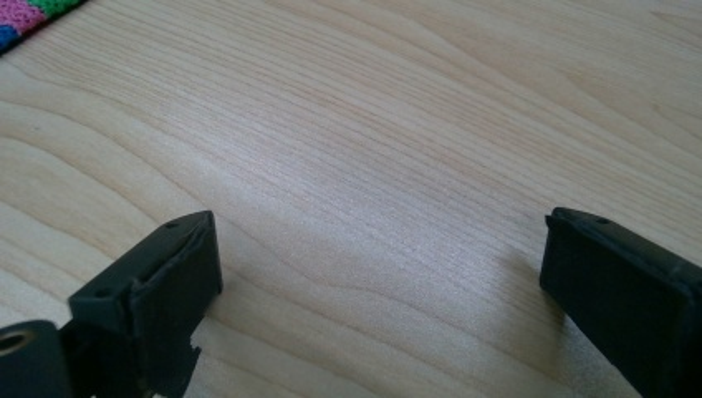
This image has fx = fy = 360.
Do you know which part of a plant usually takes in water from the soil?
The roots.
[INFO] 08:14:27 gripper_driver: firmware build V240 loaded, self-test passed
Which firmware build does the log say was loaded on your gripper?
V240
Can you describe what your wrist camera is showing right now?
I see a pale wooden surface with visible grain and a soft patch of reflected light. My two dark gripper fingers reach in from the lower left and lower right, with nothing between them. In the top left corner, part of a textured item with pink, green and blue patches is just visible.
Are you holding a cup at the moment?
No, I'm not.
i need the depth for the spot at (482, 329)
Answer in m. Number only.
0.095
